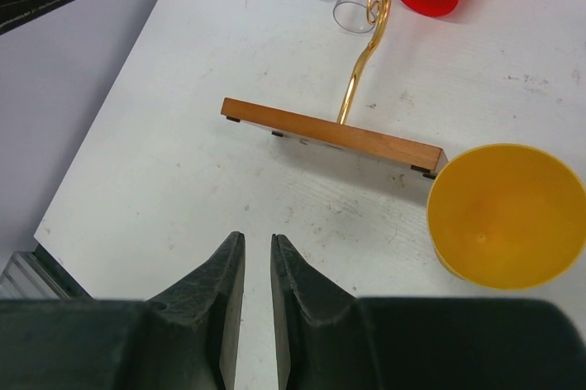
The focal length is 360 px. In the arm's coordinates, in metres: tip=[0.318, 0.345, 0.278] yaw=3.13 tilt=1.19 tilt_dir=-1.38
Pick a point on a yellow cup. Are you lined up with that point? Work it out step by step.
Yellow cup: pixel (507, 202)
Going straight down, the gripper lands at: (369, 271)
Gap right in the picture ≈ 0.116 m
Gap up in the picture ≈ 0.037 m
Picture right, in the arm's axes = (cos(yaw), sin(yaw)) = (cos(3.13), sin(3.13)) = (-1.000, 0.012)
Picture up, in the arm's axes = (-sin(yaw), cos(yaw)) = (-0.012, -1.000)
Move = gap right * picture right + gap up * picture up = 0.116 * (-1.000, 0.012) + 0.037 * (-0.012, -1.000) = (-0.116, -0.036) m
Goal = tip + move = (0.318, 0.345) + (-0.116, -0.036) = (0.202, 0.309) m
Distance to move = sqrt((-0.116)^2 + (-0.036)^2) = 0.121 m
Lined up (within 0.02 m)? 0.121 >= 0.02, so no
